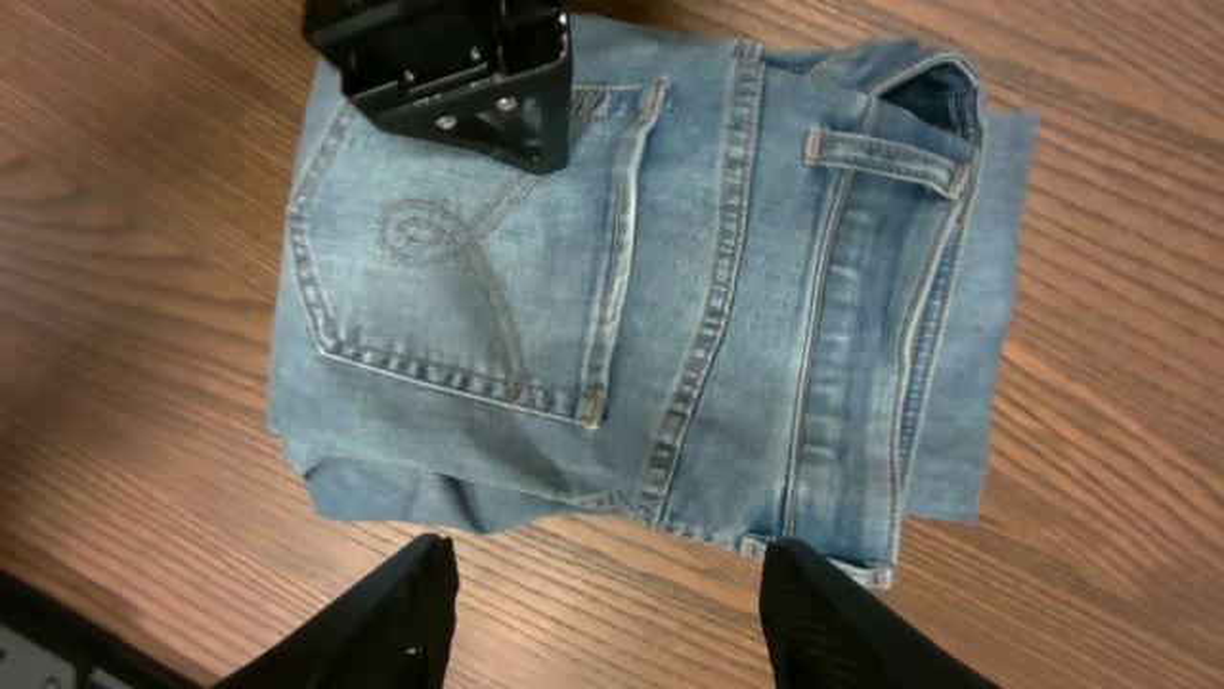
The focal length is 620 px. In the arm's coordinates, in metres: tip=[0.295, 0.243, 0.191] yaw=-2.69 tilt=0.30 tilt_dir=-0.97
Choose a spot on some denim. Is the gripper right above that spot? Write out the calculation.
Denim: at (664, 335)
Spot straight below the gripper: (626, 380)
Gap right in the picture ≈ 0.014 m
Gap up in the picture ≈ 0.018 m
Picture right, in the arm's axes = (cos(yaw), sin(yaw)) = (cos(-2.69), sin(-2.69)) = (-0.900, -0.436)
Picture up, in the arm's axes = (-sin(yaw), cos(yaw)) = (0.436, -0.900)
Move = gap right × picture right + gap up × picture up = 0.014 × (-0.900, -0.436) + 0.018 × (0.436, -0.900) = (-0.005, -0.022) m
Target = tip + move = (0.295, 0.243) + (-0.005, -0.022) = (0.290, 0.221) m
Length of the move = √((-0.005)² + (-0.022)²) = 0.023 m
Lined up (within 0.02 m)? 0.023 ≥ 0.02, so no
